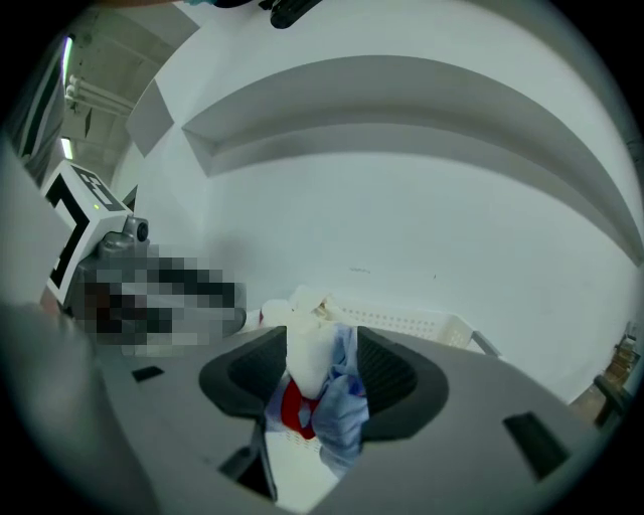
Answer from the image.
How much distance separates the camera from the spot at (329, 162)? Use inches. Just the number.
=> 13.0
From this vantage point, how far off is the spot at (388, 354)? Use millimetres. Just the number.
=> 61
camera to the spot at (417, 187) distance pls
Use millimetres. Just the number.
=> 281
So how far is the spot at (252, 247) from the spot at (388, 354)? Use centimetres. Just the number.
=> 42.6
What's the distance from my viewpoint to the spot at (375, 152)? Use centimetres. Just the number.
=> 29.7
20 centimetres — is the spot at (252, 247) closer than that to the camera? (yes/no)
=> no
